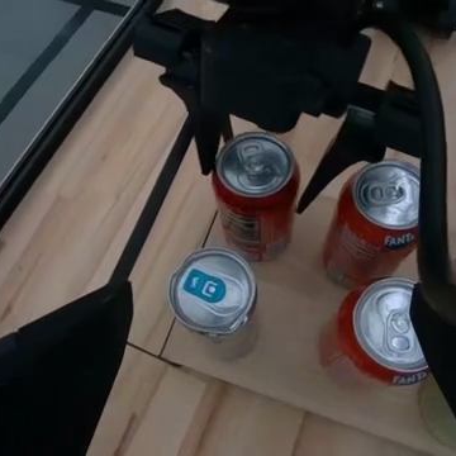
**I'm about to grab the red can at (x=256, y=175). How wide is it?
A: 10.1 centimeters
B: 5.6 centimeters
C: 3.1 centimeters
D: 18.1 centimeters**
B

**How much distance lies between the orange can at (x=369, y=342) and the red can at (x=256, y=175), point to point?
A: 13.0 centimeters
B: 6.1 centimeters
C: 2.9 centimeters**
A

